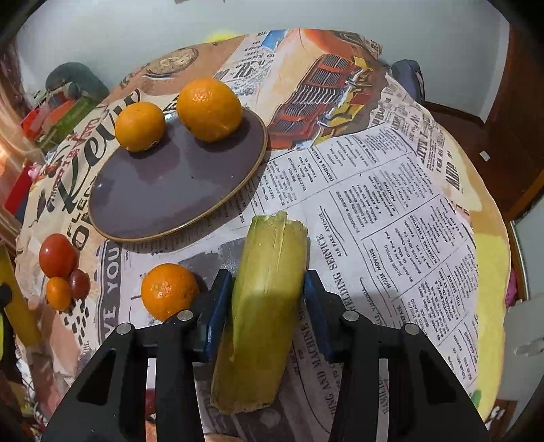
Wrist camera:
**Question:** Estimate how far from the lens the spot at pixel (227, 279) is. [inches] Just the number.
**Answer:** 4.1

**Question:** how far the spot at pixel (292, 118) from the spot at pixel (291, 227)
[inches] Just the number.
**Answer:** 5.5

**Question:** how far away is the spot at pixel (265, 155) from the camera in this shot
[inches] Just the number.
**Answer:** 6.9

**Question:** Not the pixel distance, the real one: how far is the spot at pixel (227, 279) from the spot at pixel (344, 287), in inches? Just the number.
**Answer:** 2.7

